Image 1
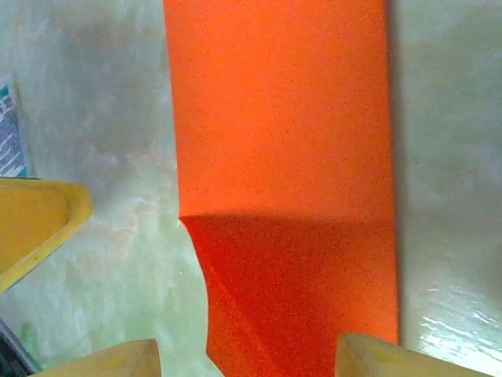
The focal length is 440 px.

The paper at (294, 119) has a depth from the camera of 14.0 centimeters.
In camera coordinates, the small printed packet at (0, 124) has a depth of 34.3 centimeters.
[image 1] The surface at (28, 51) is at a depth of 30.9 centimeters.
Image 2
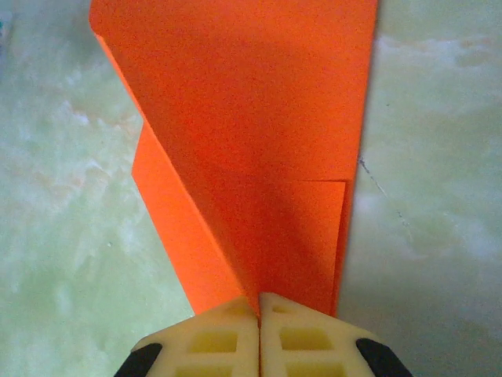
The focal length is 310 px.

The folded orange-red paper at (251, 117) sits 11.2 centimeters from the camera.
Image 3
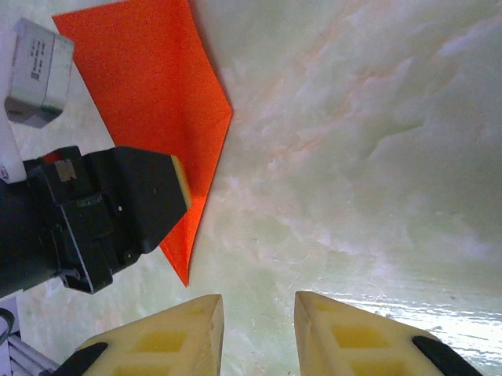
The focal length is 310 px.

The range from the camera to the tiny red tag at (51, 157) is 14.3 centimeters.
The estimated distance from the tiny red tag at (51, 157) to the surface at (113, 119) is 6.0 centimeters.
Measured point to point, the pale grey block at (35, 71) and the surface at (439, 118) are 18.5 centimeters apart.
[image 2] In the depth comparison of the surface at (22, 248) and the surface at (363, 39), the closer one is the surface at (363, 39).
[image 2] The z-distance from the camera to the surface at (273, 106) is 10.8 centimeters.
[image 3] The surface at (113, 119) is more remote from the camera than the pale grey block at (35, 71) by 4.9 centimeters.
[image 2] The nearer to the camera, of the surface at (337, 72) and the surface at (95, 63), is the surface at (337, 72).
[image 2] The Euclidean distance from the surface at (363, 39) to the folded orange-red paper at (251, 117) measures 4.5 centimeters.
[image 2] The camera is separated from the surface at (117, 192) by 14.4 centimeters.
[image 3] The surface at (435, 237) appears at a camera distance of 12.7 centimeters.
